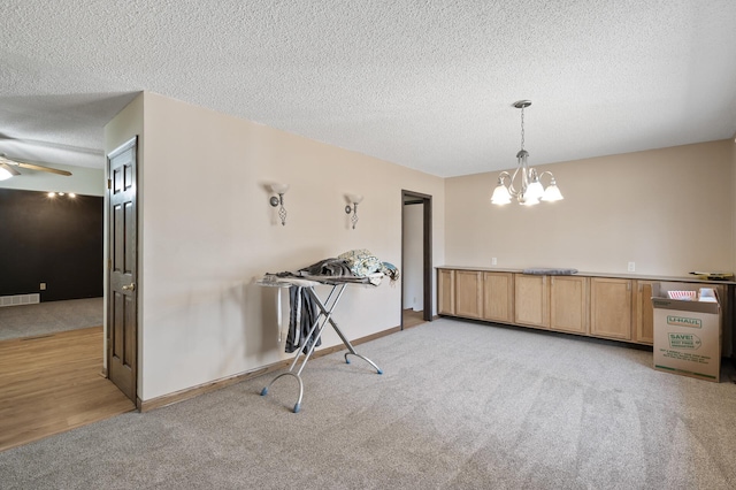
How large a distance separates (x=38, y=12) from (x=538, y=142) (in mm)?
4156

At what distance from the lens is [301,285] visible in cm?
271

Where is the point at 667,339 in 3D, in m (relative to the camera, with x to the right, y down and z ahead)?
(2.91, 0.92, 3.29)

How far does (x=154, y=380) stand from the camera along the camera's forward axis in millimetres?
2582

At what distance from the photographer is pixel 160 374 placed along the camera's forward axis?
2.62 metres

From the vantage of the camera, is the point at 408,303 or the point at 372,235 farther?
the point at 408,303

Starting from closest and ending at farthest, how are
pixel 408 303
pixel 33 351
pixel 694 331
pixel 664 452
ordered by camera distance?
1. pixel 664 452
2. pixel 694 331
3. pixel 33 351
4. pixel 408 303

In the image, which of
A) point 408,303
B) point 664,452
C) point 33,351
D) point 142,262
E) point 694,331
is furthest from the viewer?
point 408,303

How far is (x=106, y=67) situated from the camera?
221 cm

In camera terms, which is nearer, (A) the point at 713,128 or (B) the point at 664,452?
(B) the point at 664,452

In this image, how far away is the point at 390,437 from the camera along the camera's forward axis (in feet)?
7.14

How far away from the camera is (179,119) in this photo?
2.74 m

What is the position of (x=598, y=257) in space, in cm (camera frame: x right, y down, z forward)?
(308, 16, 454)

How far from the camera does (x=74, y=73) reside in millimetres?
2273

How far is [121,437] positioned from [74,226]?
19.8 feet

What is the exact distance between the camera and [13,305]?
577 centimetres

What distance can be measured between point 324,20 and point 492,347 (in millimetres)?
3746

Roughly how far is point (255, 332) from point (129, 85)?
2236mm

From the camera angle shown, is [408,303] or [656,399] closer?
[656,399]

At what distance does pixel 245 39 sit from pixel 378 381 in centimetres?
277

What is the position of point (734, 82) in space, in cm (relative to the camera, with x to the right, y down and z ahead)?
(258, -114, 239)

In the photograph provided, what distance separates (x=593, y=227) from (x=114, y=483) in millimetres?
5398

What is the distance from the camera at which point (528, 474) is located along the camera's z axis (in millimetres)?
1824
